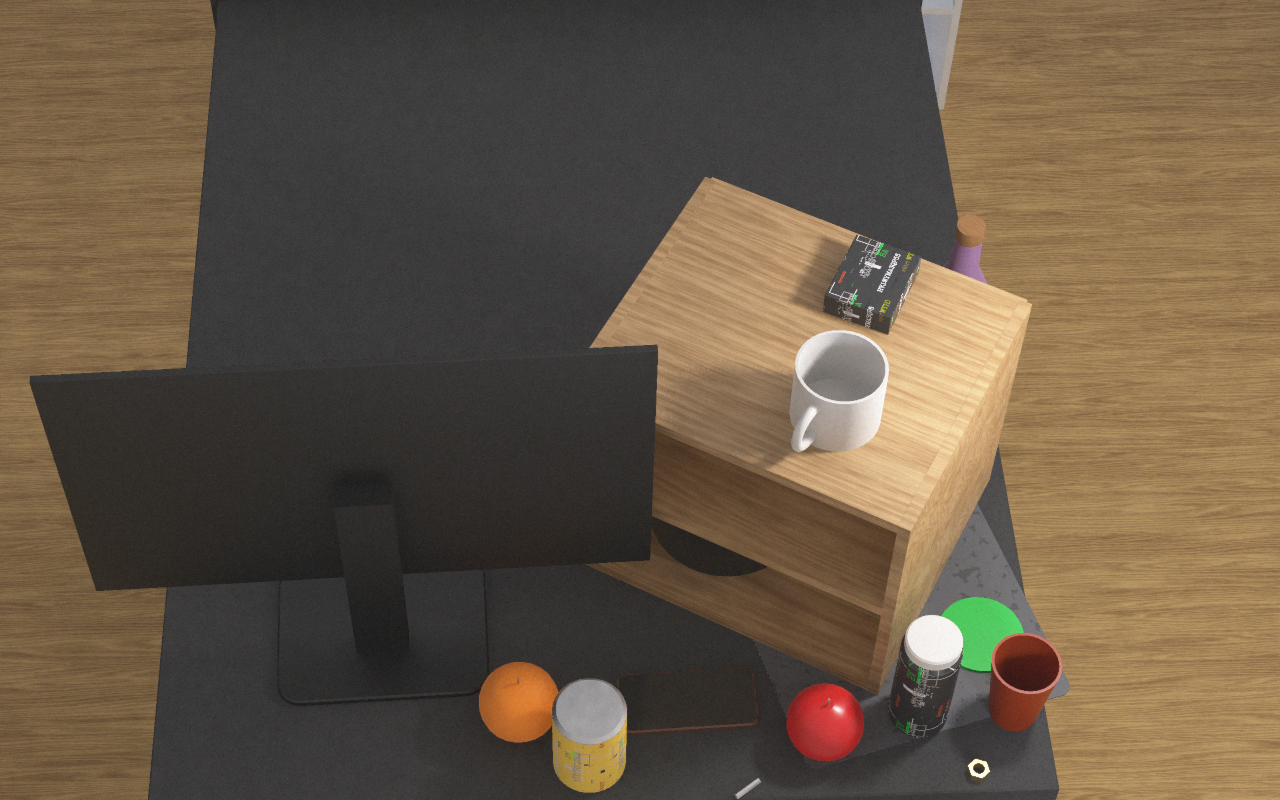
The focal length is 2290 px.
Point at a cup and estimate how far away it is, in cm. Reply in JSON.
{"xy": [1022, 679], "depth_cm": 237.2}
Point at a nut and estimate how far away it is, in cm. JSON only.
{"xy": [978, 765], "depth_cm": 233.4}
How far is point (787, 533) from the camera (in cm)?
231.3
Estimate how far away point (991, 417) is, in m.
2.360
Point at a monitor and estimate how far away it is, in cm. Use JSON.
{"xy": [361, 494], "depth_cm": 218.9}
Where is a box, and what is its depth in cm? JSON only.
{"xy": [871, 284], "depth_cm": 228.5}
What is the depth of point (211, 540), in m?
2.254
